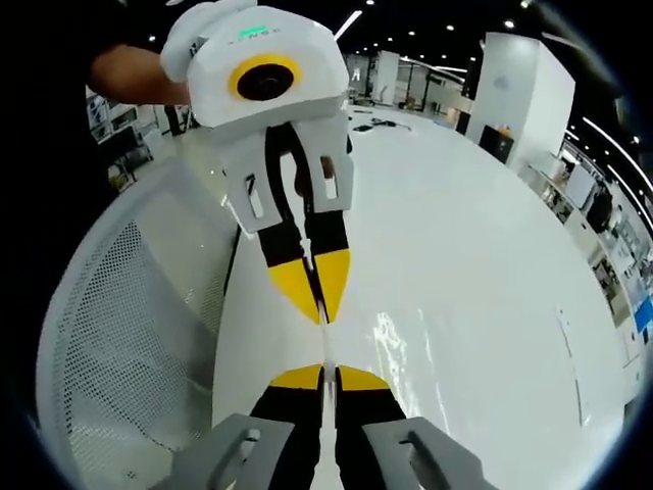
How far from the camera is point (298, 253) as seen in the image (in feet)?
0.447

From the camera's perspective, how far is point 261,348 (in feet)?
0.676

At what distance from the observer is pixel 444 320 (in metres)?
0.240

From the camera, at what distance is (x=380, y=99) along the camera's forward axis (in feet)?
14.944

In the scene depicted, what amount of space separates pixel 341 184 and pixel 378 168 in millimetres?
429

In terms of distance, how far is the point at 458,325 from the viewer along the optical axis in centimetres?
23.5

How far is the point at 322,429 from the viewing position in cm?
15.7

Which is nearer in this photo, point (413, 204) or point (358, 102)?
point (413, 204)

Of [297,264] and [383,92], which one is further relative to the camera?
[383,92]

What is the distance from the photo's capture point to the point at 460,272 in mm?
295

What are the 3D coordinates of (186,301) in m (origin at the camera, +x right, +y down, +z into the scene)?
(-0.167, 0.046, 0.215)

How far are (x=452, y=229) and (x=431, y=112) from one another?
6422 mm

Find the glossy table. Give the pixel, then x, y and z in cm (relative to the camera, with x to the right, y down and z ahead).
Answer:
(490,285), at (26.9, 3.7, 28.1)

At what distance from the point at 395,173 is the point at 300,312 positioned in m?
0.424

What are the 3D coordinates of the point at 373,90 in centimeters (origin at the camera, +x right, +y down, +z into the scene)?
(126.7, -466.5, 437.1)

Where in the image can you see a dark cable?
(383, 123)

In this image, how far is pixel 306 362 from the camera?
201 mm

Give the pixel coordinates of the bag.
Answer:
(327, 344)

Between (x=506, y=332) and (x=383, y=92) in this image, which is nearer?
(x=506, y=332)

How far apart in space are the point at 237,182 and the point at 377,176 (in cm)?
41.5
